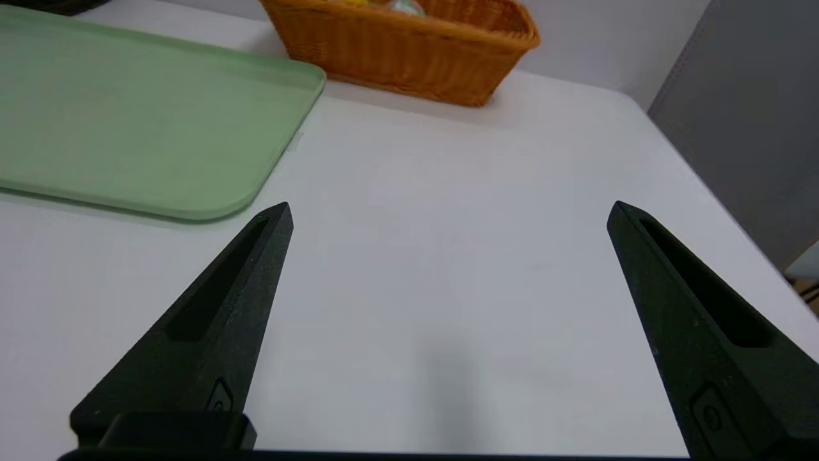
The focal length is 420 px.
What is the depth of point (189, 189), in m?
0.28
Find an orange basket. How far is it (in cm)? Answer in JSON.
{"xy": [439, 56], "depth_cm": 41.6}
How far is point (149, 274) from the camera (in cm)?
22.3
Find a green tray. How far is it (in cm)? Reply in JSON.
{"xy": [151, 119], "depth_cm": 33.3}
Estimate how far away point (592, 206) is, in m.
0.35
